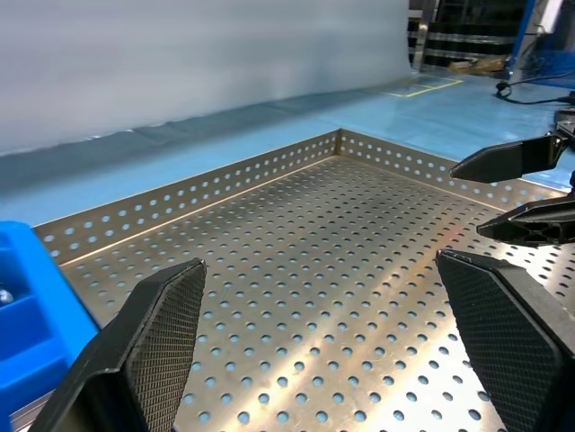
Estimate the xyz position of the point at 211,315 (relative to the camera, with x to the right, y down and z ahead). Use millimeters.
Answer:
(-56, 71, 259)

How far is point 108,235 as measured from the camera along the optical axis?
0.326 metres

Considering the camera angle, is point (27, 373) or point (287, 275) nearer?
point (27, 373)

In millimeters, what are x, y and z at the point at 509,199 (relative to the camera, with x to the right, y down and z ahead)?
(247, -21, 394)

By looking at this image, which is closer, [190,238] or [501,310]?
[501,310]

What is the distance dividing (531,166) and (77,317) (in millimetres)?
294

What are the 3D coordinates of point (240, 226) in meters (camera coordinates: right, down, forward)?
(-0.048, 0.008, 0.356)

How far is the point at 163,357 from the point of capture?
73mm

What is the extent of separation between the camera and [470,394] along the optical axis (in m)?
0.212

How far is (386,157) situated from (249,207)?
0.211 metres

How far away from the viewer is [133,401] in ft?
0.203

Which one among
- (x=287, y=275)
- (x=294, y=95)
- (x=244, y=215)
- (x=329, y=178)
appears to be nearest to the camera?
(x=287, y=275)

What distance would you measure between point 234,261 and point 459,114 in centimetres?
76.0

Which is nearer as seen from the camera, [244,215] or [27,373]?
[27,373]

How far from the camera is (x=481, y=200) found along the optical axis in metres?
0.412

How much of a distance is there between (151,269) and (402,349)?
0.206m

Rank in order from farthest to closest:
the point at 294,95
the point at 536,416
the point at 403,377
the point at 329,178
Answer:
the point at 294,95
the point at 329,178
the point at 403,377
the point at 536,416

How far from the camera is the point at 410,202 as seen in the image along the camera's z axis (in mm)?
414

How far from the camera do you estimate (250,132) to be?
65.5 cm

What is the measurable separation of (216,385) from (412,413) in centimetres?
11.5

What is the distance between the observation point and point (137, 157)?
20.94 inches

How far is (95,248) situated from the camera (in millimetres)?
320

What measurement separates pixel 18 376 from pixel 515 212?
0.940 ft
